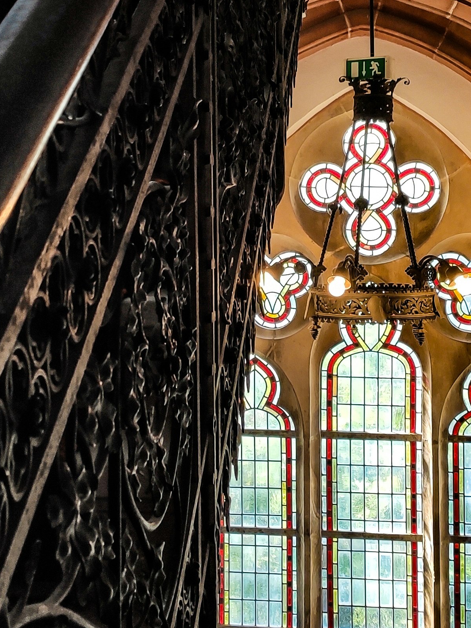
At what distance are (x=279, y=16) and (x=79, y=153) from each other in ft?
5.66

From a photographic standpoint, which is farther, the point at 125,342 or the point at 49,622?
the point at 125,342

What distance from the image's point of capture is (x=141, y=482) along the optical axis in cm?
140

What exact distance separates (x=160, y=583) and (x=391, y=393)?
20.5ft

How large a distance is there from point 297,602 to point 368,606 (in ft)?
1.68

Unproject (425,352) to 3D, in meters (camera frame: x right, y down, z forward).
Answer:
(1.36, 0.27, 7.54)

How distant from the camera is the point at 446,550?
750cm

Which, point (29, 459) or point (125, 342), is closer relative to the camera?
point (29, 459)

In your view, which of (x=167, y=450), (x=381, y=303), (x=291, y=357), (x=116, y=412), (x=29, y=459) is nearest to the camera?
(x=29, y=459)

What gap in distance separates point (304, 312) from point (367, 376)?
0.66 meters

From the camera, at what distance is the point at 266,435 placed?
303 inches

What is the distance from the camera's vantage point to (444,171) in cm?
749

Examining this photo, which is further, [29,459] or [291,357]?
[291,357]

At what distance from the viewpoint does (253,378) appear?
778cm

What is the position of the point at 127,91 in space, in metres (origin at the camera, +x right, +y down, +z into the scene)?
(-0.13, -0.28, 1.28)

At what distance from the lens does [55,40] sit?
1038mm

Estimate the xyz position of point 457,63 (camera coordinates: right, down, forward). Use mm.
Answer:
(1315, -1486, 6102)

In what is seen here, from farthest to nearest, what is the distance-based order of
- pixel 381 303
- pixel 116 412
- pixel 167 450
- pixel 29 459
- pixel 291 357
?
pixel 291 357
pixel 381 303
pixel 167 450
pixel 116 412
pixel 29 459

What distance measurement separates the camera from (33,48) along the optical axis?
3.33 feet

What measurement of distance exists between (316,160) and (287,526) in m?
2.66

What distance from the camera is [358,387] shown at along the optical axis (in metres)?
7.68

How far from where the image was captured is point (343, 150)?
24.9 feet

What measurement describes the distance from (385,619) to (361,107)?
157 inches
